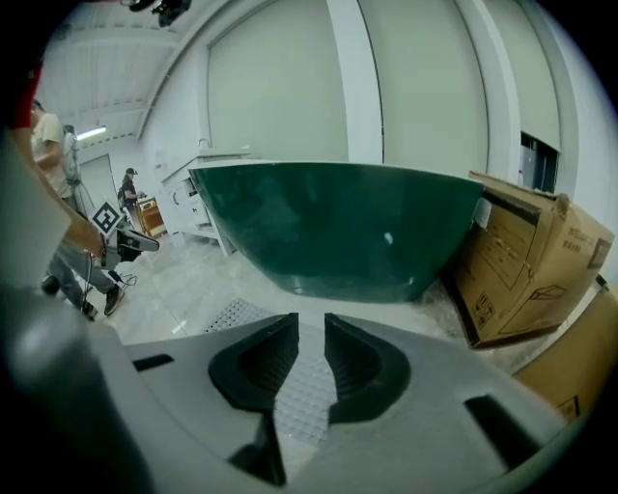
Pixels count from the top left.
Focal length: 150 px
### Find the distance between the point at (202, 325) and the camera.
54.2 cm, roughly.

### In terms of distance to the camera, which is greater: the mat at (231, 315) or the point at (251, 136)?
The point at (251, 136) lies farther out.

